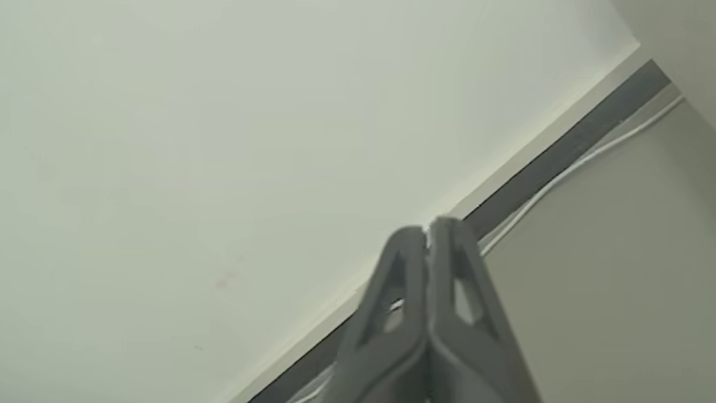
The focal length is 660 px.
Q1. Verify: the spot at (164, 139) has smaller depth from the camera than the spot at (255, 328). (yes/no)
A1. Yes.

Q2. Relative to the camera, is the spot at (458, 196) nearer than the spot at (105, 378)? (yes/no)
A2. Yes.

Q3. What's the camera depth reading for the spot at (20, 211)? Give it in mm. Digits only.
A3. 774

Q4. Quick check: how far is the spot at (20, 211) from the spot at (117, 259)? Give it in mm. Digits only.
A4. 119

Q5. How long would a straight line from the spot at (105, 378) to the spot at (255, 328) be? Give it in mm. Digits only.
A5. 225

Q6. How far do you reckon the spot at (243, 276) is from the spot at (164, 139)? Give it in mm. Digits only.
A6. 223

